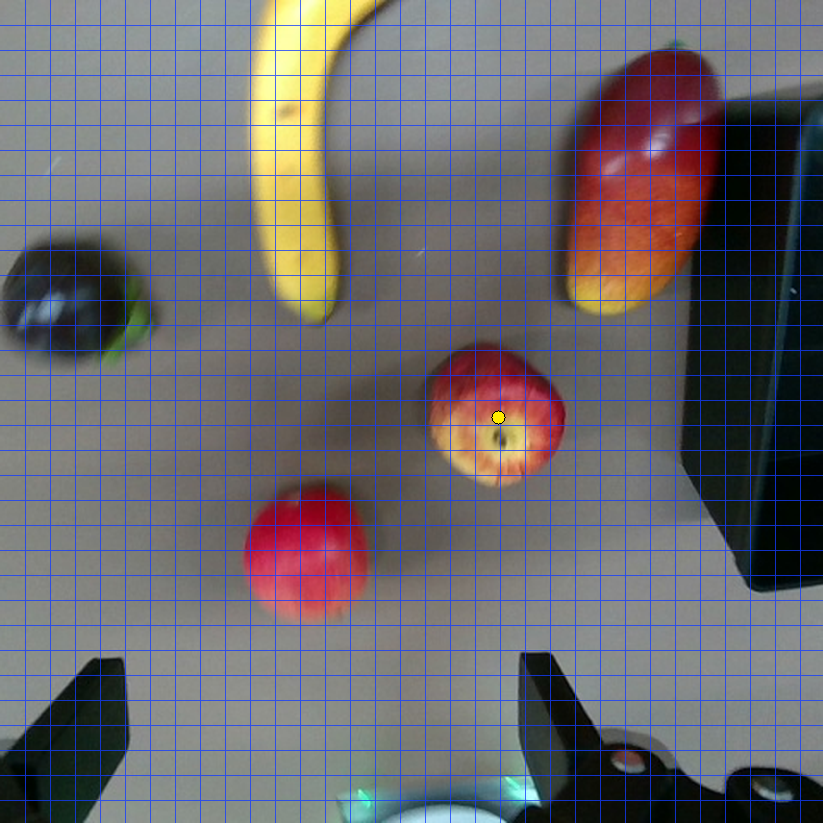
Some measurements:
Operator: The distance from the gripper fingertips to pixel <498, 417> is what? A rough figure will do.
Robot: Approximately 202 mm.
